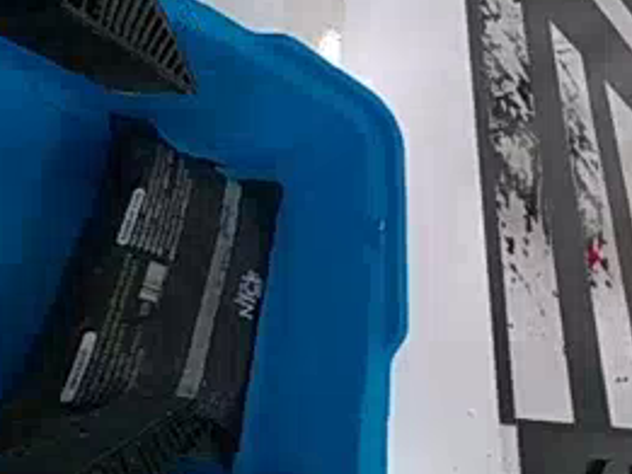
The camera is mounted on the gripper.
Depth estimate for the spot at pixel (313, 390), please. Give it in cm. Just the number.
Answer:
22.2
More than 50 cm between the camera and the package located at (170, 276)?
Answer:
No.
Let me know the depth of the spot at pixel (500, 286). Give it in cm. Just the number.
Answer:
176.7
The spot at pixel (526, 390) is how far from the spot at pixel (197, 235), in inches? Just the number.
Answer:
68.0
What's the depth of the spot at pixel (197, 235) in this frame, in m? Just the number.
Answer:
0.242
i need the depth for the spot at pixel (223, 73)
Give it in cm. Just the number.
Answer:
23.3
